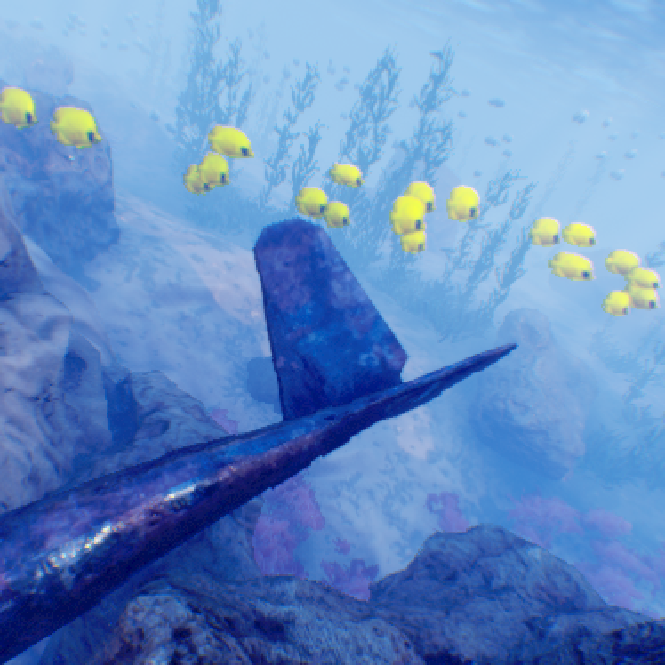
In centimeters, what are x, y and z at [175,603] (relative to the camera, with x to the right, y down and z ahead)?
(-113, 195, 387)

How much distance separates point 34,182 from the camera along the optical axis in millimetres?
11793

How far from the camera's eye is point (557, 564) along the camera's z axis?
266 inches

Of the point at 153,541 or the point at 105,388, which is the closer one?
the point at 153,541

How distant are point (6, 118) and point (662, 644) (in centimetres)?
960

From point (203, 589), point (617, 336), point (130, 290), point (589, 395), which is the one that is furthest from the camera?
point (617, 336)

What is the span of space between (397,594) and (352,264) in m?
17.1

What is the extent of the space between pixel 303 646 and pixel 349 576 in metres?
7.14

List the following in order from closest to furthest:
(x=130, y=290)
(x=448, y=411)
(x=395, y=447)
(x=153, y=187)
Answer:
(x=130, y=290)
(x=395, y=447)
(x=448, y=411)
(x=153, y=187)

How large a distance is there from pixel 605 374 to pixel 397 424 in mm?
13037

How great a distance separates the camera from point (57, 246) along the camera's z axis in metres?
12.3

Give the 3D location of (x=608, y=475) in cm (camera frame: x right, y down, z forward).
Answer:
(881, 467, 1833)

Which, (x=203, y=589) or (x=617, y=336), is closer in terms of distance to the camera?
(x=203, y=589)

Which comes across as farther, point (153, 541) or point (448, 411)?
point (448, 411)

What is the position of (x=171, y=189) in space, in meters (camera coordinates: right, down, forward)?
(-6.45, -5.56, 22.89)

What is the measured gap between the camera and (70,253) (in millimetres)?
12600

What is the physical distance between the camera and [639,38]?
2856cm

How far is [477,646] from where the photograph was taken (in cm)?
483

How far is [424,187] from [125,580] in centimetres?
708

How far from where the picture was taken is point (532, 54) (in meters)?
43.5

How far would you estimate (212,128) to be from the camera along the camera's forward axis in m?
8.14

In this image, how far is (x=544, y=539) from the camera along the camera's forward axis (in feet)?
48.6

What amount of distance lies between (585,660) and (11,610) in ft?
14.0
